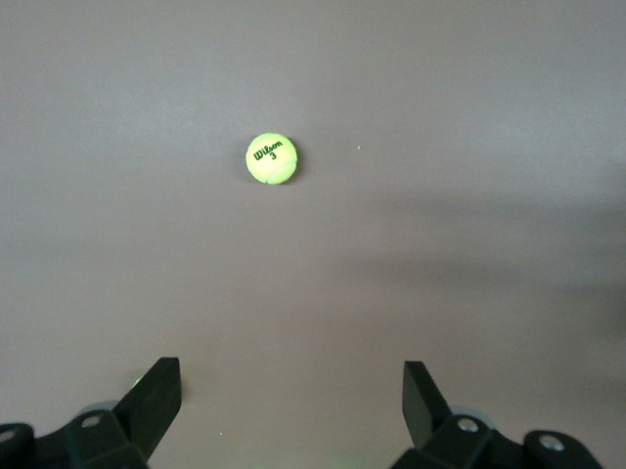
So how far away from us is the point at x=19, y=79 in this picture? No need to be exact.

~54 centimetres.

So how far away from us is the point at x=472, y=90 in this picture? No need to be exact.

~52 centimetres.

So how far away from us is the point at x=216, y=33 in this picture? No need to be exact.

~52 centimetres.

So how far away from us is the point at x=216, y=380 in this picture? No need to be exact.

~63 centimetres.

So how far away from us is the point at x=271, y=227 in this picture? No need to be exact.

~57 centimetres.

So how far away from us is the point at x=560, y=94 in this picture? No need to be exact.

~52 centimetres.

